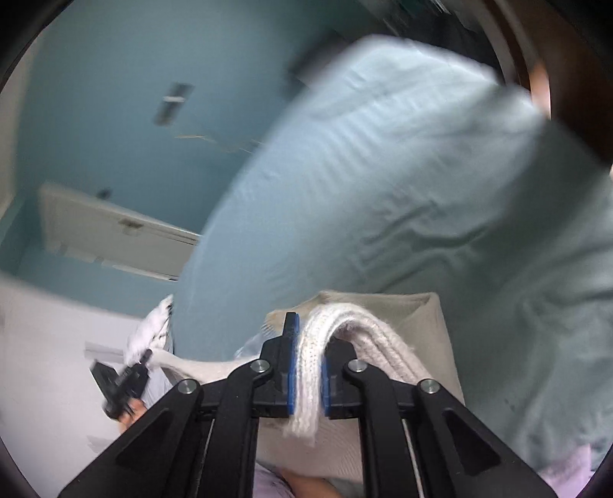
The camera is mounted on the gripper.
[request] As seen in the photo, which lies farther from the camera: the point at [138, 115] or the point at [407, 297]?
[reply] point at [138, 115]
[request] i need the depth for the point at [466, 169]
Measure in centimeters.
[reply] 25.5
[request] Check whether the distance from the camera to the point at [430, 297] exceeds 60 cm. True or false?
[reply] False.
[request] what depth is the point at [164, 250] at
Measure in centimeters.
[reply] 212.2
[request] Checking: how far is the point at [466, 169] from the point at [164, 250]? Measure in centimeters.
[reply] 254.5
